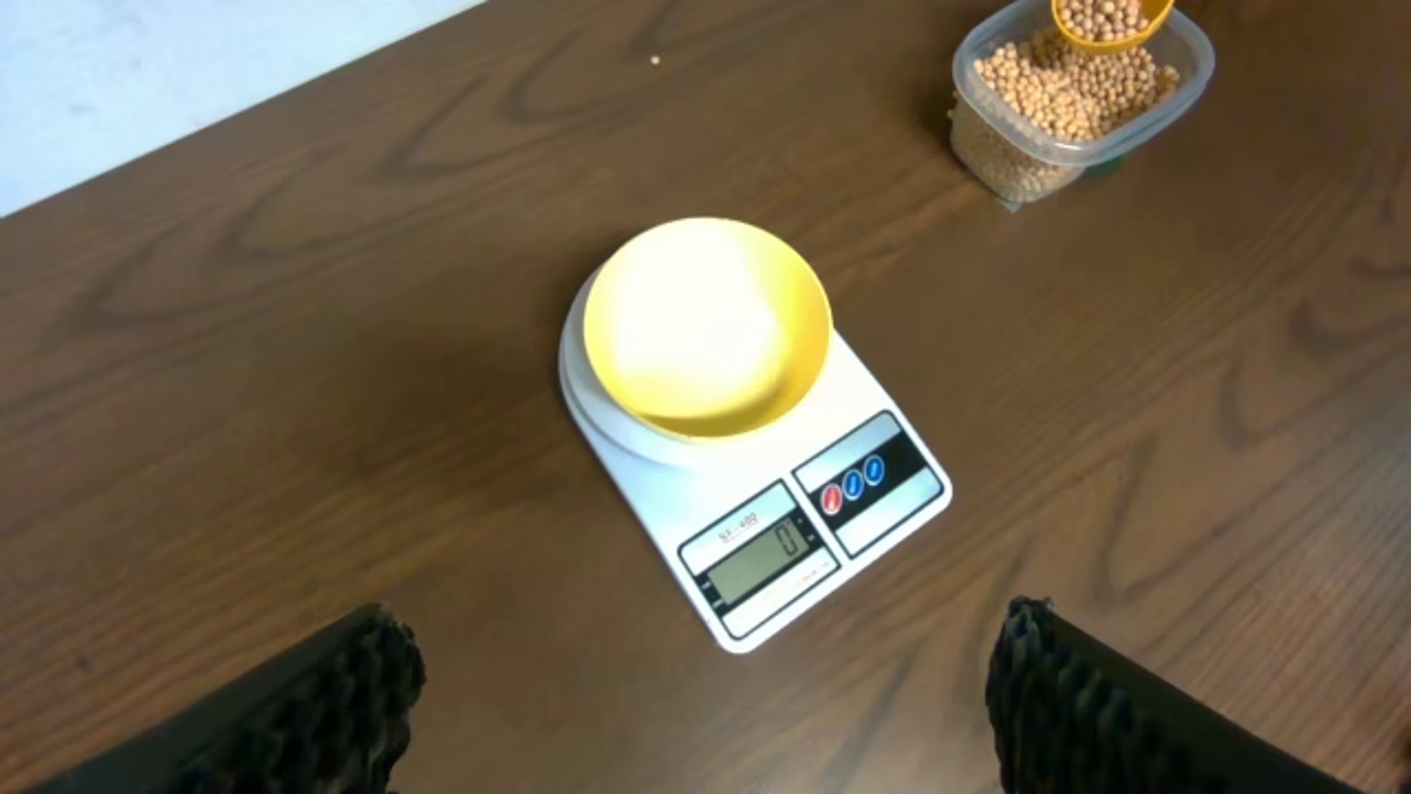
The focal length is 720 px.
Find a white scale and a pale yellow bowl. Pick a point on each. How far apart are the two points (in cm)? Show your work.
White scale: at (777, 508), depth ~ 37.6 cm
Pale yellow bowl: at (708, 316), depth ~ 39.4 cm
Gap in the image plane ~ 10.9 cm
Depth gap = 39.4 - 37.6 = 1.8 cm
Straight-line distance = sqrt(gap in the image plane**2 + depth gap**2) = sqrt(10.9**2 + 1.8**2) = 11.0 cm
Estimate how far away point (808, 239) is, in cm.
46.6
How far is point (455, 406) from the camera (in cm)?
41.1
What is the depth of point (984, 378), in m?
0.433
